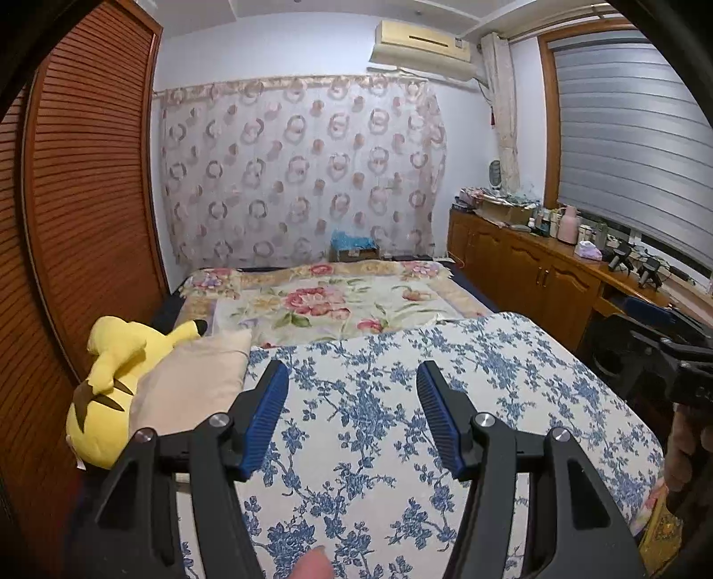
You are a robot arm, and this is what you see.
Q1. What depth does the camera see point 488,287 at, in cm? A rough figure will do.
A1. approx. 184 cm

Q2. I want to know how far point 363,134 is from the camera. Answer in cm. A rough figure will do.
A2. approx. 181 cm

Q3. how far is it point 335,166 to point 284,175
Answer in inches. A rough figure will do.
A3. approx. 15 in

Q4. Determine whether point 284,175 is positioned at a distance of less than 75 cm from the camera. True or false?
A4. false

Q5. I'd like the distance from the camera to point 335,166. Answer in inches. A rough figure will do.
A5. approx. 74 in

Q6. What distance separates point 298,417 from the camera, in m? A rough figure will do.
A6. approx. 0.30 m

